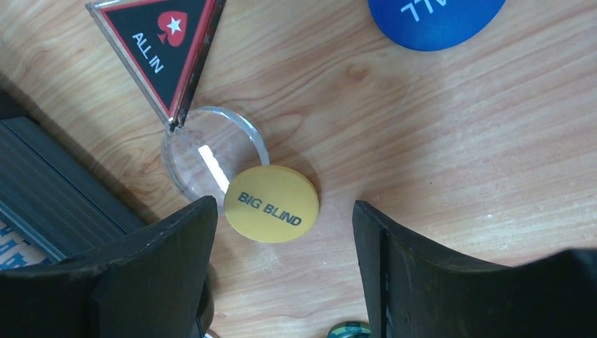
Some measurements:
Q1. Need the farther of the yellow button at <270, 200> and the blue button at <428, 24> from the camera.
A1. yellow button

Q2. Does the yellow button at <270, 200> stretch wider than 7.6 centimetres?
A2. No.

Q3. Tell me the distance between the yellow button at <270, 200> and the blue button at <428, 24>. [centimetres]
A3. 10.0

